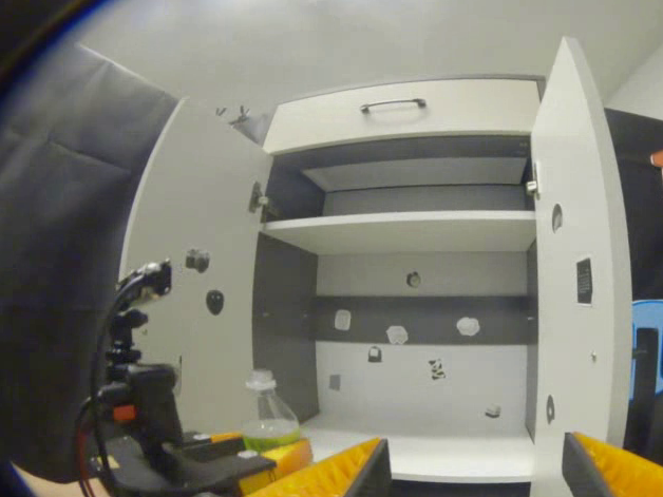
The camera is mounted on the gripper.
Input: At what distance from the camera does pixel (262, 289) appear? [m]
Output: Its depth is about 0.664 metres.
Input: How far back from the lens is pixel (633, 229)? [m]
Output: Somewhere near 0.639 metres.
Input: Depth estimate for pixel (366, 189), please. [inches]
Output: I'd estimate 35.3 inches.
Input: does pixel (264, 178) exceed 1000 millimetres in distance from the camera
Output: no
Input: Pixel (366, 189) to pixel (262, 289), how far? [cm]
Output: About 41.7 centimetres.
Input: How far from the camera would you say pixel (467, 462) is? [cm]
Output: The depth is 48.5 centimetres.
